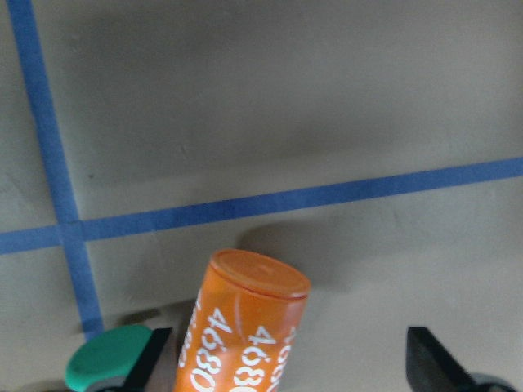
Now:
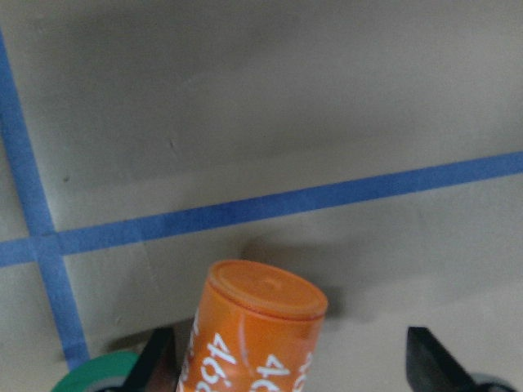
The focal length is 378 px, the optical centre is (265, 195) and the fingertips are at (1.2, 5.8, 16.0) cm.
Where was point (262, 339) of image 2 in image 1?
[254, 313]
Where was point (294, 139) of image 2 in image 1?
[289, 146]
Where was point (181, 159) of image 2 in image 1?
[190, 162]
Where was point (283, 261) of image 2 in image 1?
[275, 251]
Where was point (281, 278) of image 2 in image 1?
[272, 265]
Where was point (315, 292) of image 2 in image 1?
[300, 277]
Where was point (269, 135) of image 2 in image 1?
[267, 142]
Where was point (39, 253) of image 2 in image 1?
[65, 238]
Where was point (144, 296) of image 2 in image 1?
[153, 278]
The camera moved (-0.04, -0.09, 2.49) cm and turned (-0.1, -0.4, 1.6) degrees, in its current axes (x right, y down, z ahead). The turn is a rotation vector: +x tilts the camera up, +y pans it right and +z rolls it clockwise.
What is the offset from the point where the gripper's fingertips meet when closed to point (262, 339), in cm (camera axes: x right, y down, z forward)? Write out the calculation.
Match in image 1: (254, 313)
Lens distortion: small
With the camera's turn undone = (254, 313) rotated by (0.1, 0.4, -1.6) degrees = (260, 312)
Parallax in y = 312 - 339 = -27 px
Pixels from centre = 312 - 195 = 117 px
Depth = (focal length * move down - pixels from centre * move ahead) / parallax = (378 * (-0.09) - 117 * 2.49) / (-27) = (-34.02 - 291.33) / (-27) = -325.35 / (-27) = 12.1 cm
Right of the camera = (x - centre x) * depth / focal length = (262 - 265) * 12.1 / 378 = -0.1 cm
Down from the camera = (y - centre y) * depth / focal length = (339 - 195) * 12.1 / 378 = 4.6 cm
Offset = (right, down, depth) - fingertips = (-0.1, 4.6, 12.1) - (1.2, 5.8, 16.0) = (-1.3, -1.2, -3.9) cm
Is that point where the fingertips would close? maybe
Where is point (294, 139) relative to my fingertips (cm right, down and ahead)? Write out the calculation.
Match in image 1: (289, 146)
Lens distortion: small
With the camera's turn undone = (289, 146) rotated by (0.1, 0.4, -1.6) degrees = (290, 145)
Parallax in y = 145 - 139 = 6 px, too small to triangulate
Depth ≈ 15.7 cm
Right of the camera = (x - centre x) * depth / focal length = (294 - 265) * 15.7 / 378 = 1.2 cm
Down from the camera = (y - centre y) * depth / focal length = (139 - 195) * 15.7 / 378 = -2.3 cm
Offset = (right, down, depth) - fingertips = (1.2, -2.3, 15.7) - (1.2, 5.8, 16.0) = (0.0, -8.1, -0.3) cm
Is that point where the fingertips would close? no
